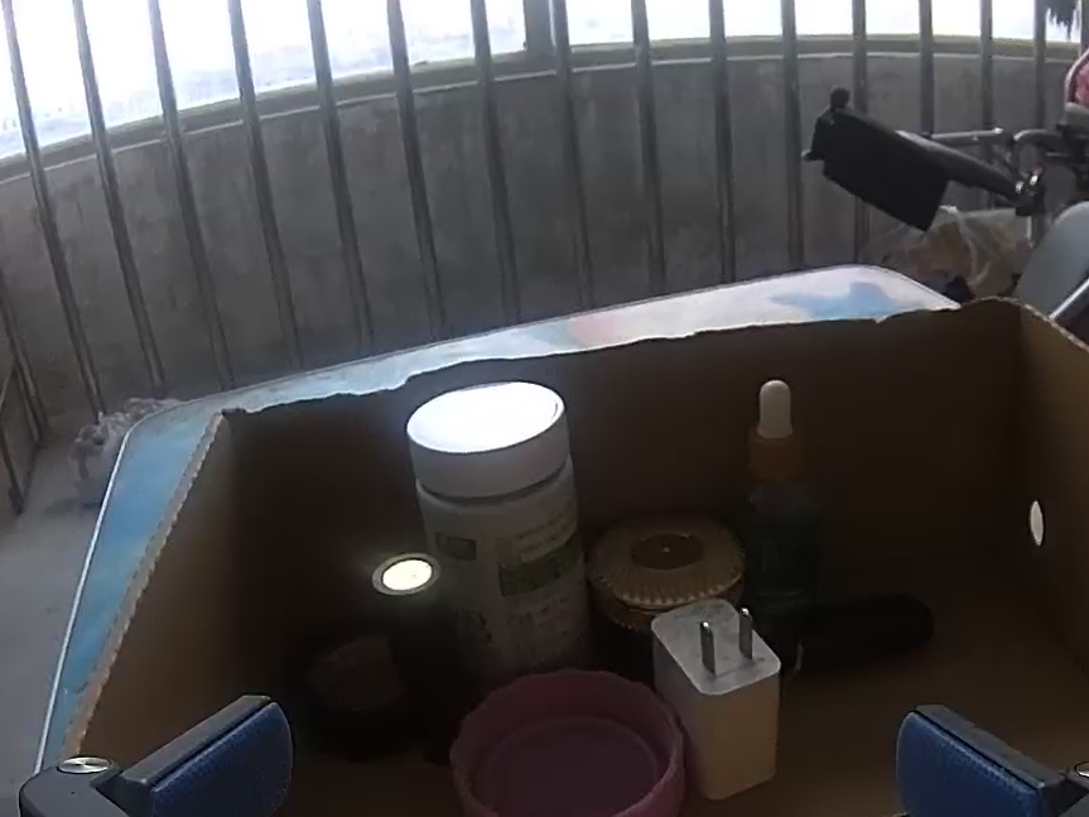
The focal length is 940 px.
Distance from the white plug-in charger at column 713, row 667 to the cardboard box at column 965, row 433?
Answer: ~158mm
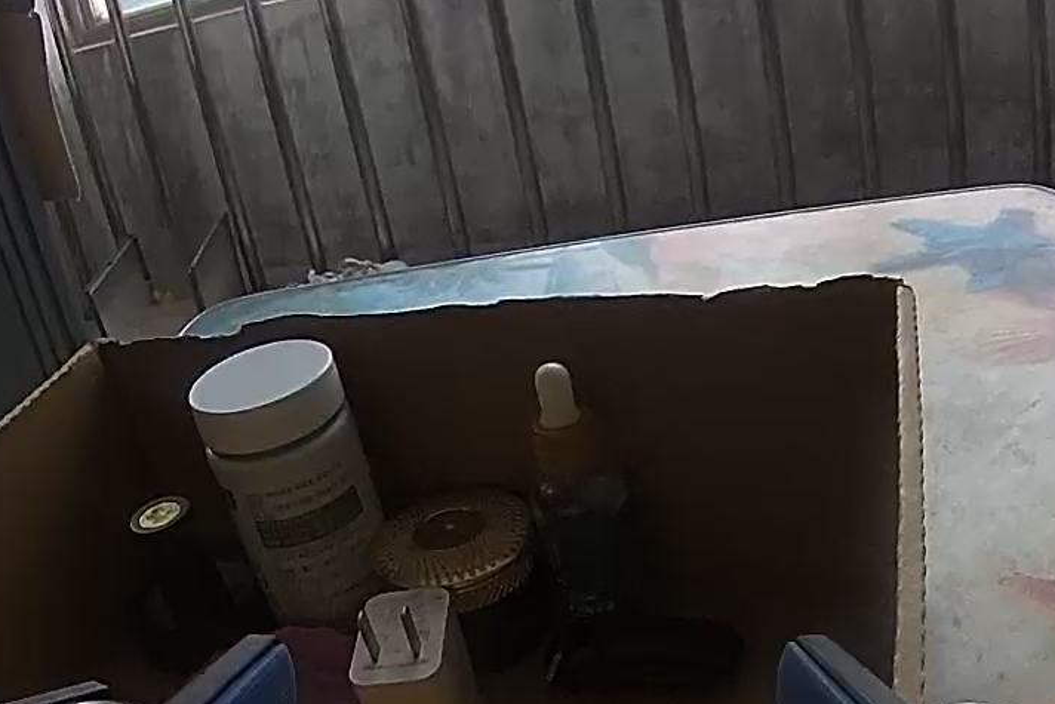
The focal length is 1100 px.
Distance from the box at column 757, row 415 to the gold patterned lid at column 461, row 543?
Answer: ~110mm
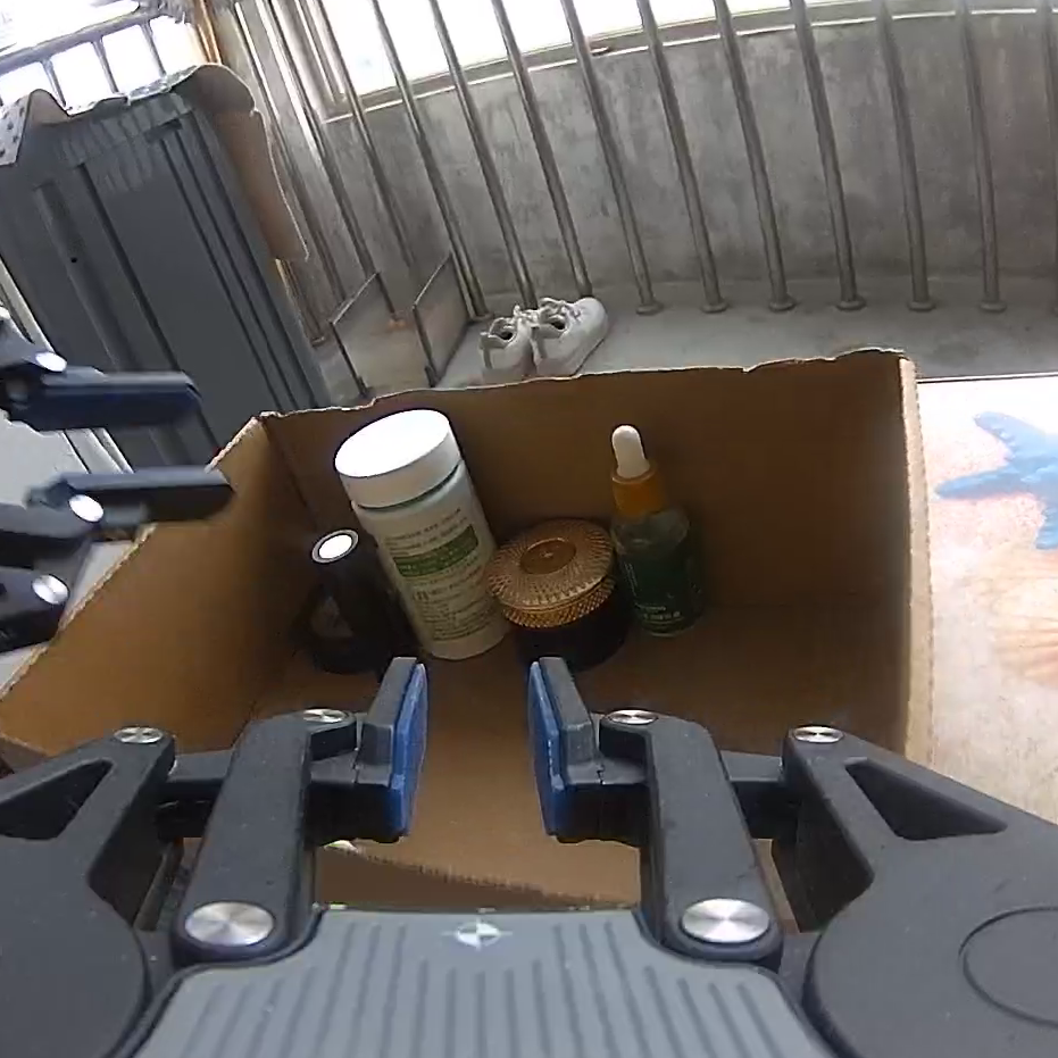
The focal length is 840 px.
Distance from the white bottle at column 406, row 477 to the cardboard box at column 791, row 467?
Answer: ~157mm
